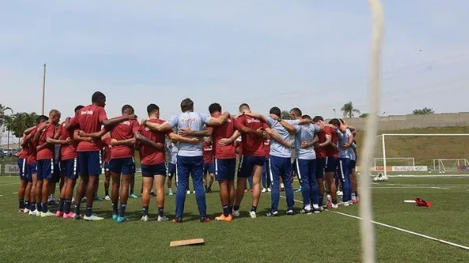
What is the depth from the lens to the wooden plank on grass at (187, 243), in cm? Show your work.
Edge pixels: (169, 244), (204, 240)
Real size across the line of sight: about 37.8 cm
Size in the image = sqrt((204 - 169)^2 + (244 - 240)^2) = 35 px
Focal length: about 400 px
Depth = focal length * real size / size in the image = 400 * 37.8 / 35 = 432.0 cm
